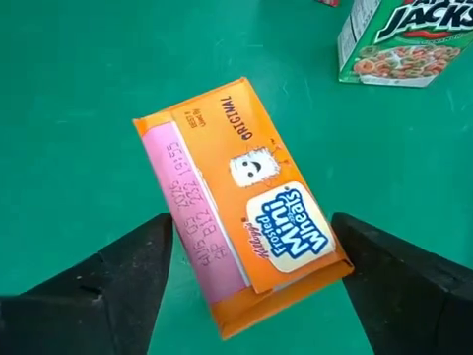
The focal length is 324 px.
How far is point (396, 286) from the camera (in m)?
0.073
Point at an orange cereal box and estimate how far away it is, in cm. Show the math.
Position in the image: (241, 212)
Edge pixels: (199, 95), (287, 304)
Size in pixels = √((287 − 199)² + (304 − 95)²) = 227 px
True size ≈ 6.9 cm
Distance from the camera = focal length × true size ÷ size in pixels = 324 × 6.9 ÷ 227 = 9.8 cm
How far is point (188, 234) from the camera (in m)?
0.090
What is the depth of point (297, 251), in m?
0.087
